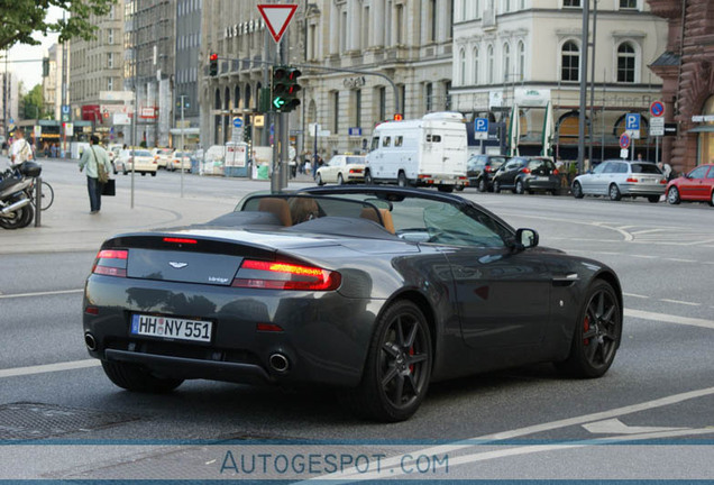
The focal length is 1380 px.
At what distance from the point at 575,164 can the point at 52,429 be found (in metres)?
55.1

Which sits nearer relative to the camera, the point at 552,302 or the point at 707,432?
the point at 707,432

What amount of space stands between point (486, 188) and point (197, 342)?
5142 centimetres

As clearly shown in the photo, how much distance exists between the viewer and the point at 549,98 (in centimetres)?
7212

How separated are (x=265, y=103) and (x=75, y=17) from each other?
7.96 metres

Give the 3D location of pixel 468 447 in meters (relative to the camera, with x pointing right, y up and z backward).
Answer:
(0.53, -0.97, -6.50)

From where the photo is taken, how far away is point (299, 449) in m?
6.38

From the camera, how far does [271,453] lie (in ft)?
20.6

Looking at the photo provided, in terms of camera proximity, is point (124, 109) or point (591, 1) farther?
point (591, 1)

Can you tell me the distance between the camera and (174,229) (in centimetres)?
744

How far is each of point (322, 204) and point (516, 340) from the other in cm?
141

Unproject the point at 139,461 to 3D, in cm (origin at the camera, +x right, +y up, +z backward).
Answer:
(-95, -96, -606)

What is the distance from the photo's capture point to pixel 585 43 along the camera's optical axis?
5475 cm

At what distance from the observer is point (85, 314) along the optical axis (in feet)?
24.2

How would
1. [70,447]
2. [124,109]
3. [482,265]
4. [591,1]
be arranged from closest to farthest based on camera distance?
[70,447], [482,265], [124,109], [591,1]

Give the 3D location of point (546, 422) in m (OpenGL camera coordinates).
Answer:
(0.99, -0.95, -7.23)

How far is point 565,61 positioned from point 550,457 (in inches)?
2729

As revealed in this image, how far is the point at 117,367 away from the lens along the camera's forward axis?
304 inches

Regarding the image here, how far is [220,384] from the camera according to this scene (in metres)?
8.28

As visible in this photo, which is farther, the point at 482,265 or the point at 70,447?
the point at 482,265

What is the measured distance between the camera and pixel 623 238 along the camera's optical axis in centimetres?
2491

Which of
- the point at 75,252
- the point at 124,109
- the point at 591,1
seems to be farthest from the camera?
the point at 591,1

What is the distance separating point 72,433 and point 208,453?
82 cm
